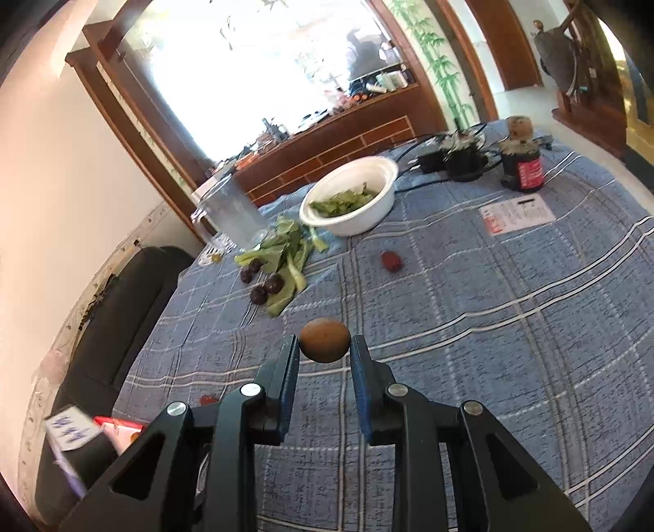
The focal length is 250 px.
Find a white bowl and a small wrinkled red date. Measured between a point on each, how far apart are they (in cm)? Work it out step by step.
White bowl: at (378, 172), depth ≈ 33.3 cm
Small wrinkled red date: at (391, 261), depth ≈ 25.0 cm
Offset in the image plane ≈ 13.3 cm
Depth offset = 33.3 - 25.0 = 8.3 cm
Total distance = √(offset in the image plane² + depth offset²) = √(13.3² + 8.3²) = 15.7 cm
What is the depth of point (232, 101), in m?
0.987
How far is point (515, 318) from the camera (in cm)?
14.9
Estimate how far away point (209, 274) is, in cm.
51.7
